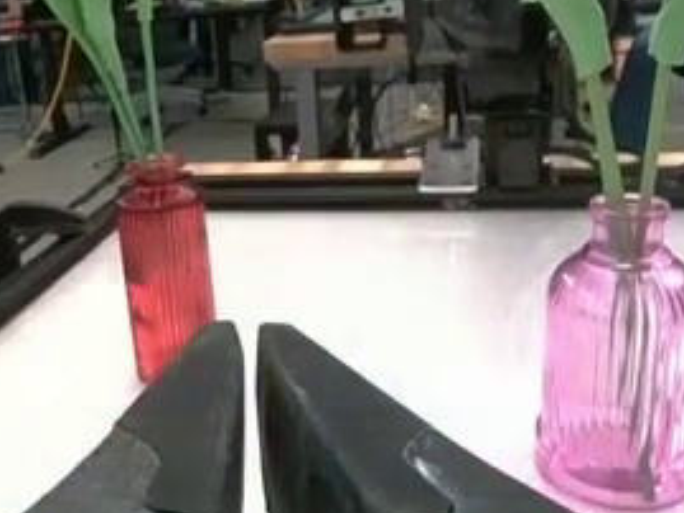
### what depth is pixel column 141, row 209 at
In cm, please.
45.1cm.

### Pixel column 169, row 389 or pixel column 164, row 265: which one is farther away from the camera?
Pixel column 164, row 265.

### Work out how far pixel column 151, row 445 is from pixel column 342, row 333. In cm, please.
48.2cm.

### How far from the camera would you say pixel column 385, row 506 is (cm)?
6.4cm.

